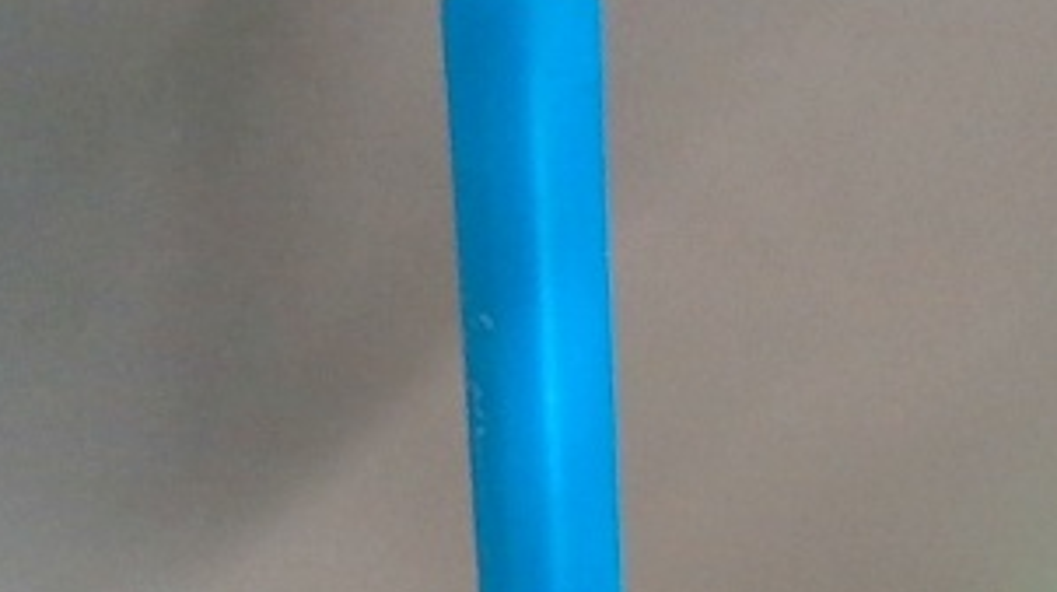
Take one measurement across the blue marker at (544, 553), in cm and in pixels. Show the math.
Physical size ~ 1.4 cm
Edge pixels: (479, 556), (618, 550)
Size in pixels = sqrt((618 - 479)**2 + (556 - 550)**2) = 139 px
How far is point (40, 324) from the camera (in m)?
0.321
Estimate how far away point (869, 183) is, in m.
0.353
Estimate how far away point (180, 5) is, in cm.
28.1
